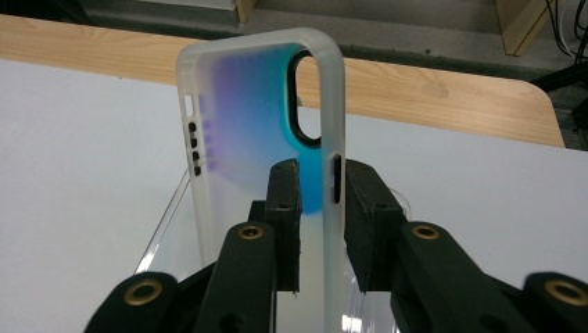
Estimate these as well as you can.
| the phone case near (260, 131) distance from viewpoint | 124 millimeters |
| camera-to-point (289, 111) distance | 116 millimeters |
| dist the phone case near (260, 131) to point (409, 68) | 244 millimeters |
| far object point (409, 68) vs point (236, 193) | Point (409, 68) |
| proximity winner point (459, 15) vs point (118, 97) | Point (118, 97) |
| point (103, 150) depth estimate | 238 millimeters |
